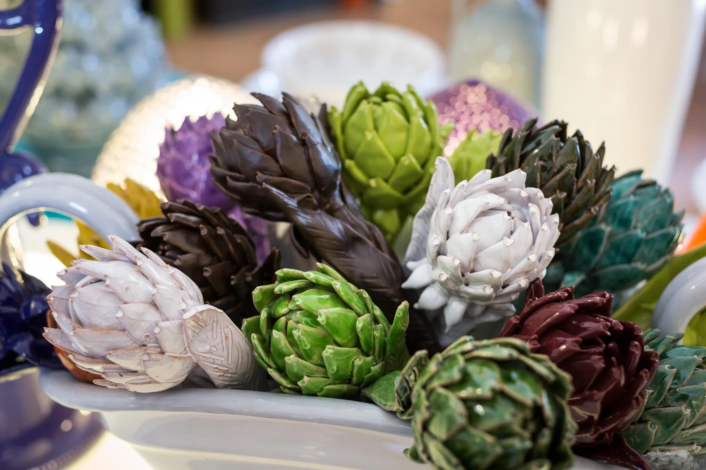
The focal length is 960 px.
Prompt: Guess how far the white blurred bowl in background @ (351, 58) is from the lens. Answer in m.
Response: 1.296 metres

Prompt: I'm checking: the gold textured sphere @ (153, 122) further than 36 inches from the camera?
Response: no

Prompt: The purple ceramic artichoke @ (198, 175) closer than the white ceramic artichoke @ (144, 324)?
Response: no

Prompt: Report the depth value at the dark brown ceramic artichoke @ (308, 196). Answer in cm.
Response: 50.5 centimetres

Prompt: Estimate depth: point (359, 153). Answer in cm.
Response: 54.4 centimetres

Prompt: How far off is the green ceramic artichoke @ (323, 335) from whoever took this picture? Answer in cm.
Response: 46.6 centimetres

